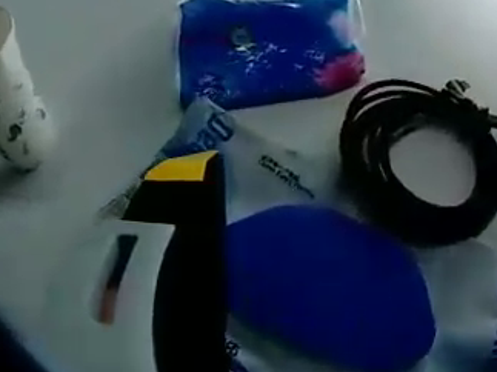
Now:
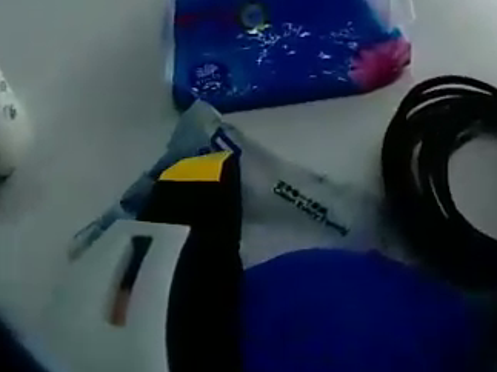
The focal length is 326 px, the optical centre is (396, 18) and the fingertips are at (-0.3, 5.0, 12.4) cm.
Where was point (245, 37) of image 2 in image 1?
[235, 53]
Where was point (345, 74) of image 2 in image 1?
[313, 80]
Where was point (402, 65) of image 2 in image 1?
[358, 73]
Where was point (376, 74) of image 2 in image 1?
[336, 80]
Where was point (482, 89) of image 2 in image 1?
[422, 90]
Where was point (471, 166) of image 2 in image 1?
[416, 150]
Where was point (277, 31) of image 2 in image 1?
[260, 48]
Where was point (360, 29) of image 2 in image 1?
[325, 46]
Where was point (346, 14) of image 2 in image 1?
[314, 34]
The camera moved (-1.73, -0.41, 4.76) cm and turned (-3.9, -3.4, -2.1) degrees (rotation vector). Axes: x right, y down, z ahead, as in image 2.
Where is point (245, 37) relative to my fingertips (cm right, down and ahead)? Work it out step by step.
Same point in image 1: (235, 53)
Lens distortion: too large to triangulate
Depth by eye ≈ 16.0 cm
Right of the camera ≈ -8.1 cm
Down from the camera ≈ 1.0 cm
Offset = (right, down, depth) - fingertips = (-8.1, 1.0, 16.0) - (-0.3, 5.0, 12.4) = (-7.8, -4.0, 3.6) cm
If I closed now, would that point be between the fingertips? no
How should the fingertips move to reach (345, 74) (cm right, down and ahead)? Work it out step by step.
Same point in image 1: (313, 80)
Lens distortion: too large to triangulate
Depth by eye ≈ 16.8 cm
Right of the camera = (x - centre x) · depth / focal length = (345 - 396) · 16.8 / 326 = -2.6 cm
Down from the camera = (y - centre y) · depth / focal length = (74 - 18) · 16.8 / 326 = 2.9 cm
Offset = (right, down, depth) - fingertips = (-2.6, 2.9, 16.8) - (-0.3, 5.0, 12.4) = (-2.3, -2.1, 4.4) cm
If I closed now, would that point be between the fingertips? no
